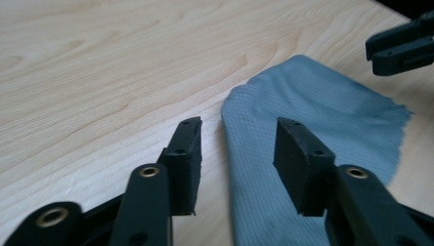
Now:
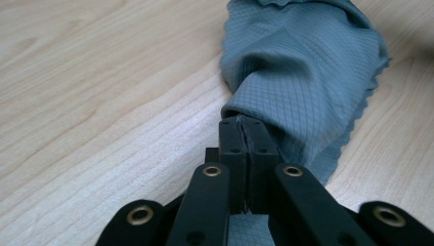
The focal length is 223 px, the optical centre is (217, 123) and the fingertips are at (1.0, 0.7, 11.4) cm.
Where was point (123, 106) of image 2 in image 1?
[151, 104]
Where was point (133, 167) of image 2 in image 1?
[155, 153]
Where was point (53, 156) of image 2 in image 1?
[91, 135]
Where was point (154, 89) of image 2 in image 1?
[177, 94]
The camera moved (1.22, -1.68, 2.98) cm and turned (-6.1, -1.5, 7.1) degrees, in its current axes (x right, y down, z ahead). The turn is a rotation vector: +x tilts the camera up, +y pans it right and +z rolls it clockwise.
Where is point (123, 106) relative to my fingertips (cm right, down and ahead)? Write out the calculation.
In image 1: (151, 104)
Lens distortion: small
Corrected for the turn = (151, 104) rotated by (6.1, 1.5, -7.1) degrees = (153, 88)
Shift in x = 153 − 123 = 30 px
Pixels from centre = 153 − 217 = -64 px
Depth = (focal length × move right − pixels from centre × move ahead) ÷ shift = (223 × 1.22 − (-64) × 2.98) ÷ 30 = (272.06 − (-190.72)) ÷ 30 = 462.78 ÷ 30 = 15.4 cm
Right of the camera = (x − centre x) × depth ÷ focal length = (123 − 217) × 15.4 ÷ 223 = -6.5 cm
Down from the camera = (y − centre y) × depth ÷ focal length = (106 − 123) × 15.4 ÷ 223 = -1.2 cm
Offset = (right, down, depth) − fingertips = (-6.5, -1.2, 15.4) − (1.0, 0.7, 11.4) = (-7.5, -1.9, 4.0) cm
Would the fingertips close on that exact spot? no
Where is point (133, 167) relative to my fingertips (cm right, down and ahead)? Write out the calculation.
In image 1: (155, 153)
Lens distortion: small
Corrected for the turn = (155, 153) rotated by (6.1, 1.5, -7.1) degrees = (164, 136)
Shift in x = 164 − 133 = 31 px
Pixels from centre = 164 − 217 = -53 px
Depth = (focal length × move right − pixels from centre × move ahead) ÷ shift = (223 × 1.22 − (-53) × 2.98) ÷ 31 = (272.06 − (-157.94)) ÷ 31 = 430 ÷ 31 = 13.9 cm
Right of the camera = (x − centre x) × depth ÷ focal length = (133 − 217) × 13.9 ÷ 223 = -5.2 cm
Down from the camera = (y − centre y) × depth ÷ focal length = (167 − 123) × 13.9 ÷ 223 = 2.7 cm
Offset = (right, down, depth) − fingertips = (-5.2, 2.7, 13.9) − (1.0, 0.7, 11.4) = (-6.2, 2.0, 2.5) cm
Would the fingertips close on that exact spot? no
